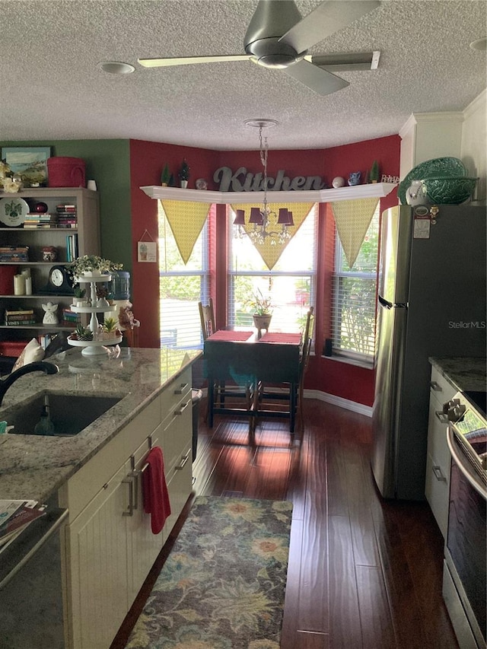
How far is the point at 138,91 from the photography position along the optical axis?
10.8 feet

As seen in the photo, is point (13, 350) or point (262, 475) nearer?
point (262, 475)

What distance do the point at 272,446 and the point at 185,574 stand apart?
5.76ft

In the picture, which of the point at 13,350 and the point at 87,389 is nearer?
the point at 87,389

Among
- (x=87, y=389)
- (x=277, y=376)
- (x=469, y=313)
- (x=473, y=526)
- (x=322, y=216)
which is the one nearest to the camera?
(x=473, y=526)

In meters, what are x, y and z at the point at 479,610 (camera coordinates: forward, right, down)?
(1.79, 0.81, 0.99)

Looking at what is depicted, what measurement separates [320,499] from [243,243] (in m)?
2.97

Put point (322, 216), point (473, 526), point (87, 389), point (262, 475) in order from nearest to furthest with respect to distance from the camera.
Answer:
point (473, 526) → point (87, 389) → point (262, 475) → point (322, 216)

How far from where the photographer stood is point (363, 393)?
5.00 metres

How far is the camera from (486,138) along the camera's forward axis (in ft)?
10.5

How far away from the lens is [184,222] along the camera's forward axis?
16.8 ft

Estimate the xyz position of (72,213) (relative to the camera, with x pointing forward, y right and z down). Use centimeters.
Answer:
(468, -155, -101)

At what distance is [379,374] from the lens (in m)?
3.42

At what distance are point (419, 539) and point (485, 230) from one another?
175 centimetres

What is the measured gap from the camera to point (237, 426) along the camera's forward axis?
4590mm

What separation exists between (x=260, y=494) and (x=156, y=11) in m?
2.72

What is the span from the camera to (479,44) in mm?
2473

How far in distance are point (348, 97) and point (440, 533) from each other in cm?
274

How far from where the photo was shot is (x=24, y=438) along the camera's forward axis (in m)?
1.71

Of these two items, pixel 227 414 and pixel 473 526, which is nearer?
pixel 473 526

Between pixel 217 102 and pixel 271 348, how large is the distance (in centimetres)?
193

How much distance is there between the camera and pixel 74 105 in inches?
142

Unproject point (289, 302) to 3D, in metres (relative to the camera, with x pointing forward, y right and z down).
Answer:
(5.43, 0.48, -0.23)
